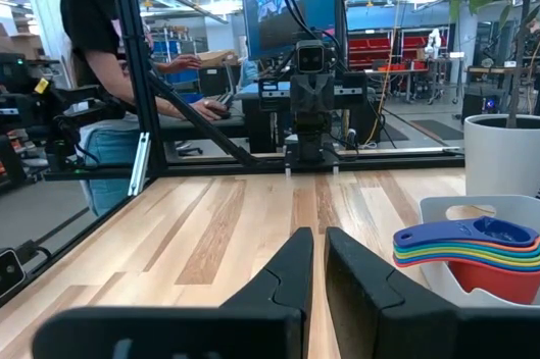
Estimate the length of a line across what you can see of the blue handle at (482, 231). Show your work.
Actual size ≈ 12.7 cm
Edge pixels: (398, 232), (534, 231)
Size in the image = √((534 - 398)² + (232 - 231)²) = 136 px
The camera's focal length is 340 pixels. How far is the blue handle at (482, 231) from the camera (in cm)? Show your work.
Distance = focal length · actual size / size in the image = 340 · 12.7 / 136 = 31.8 cm
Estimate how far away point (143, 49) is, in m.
0.686
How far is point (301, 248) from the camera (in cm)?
8.9
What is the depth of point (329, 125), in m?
0.741
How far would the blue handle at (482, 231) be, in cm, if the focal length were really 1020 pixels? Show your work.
Distance = focal length · actual size / size in the image = 1020 · 12.7 / 136 = 95.2 cm
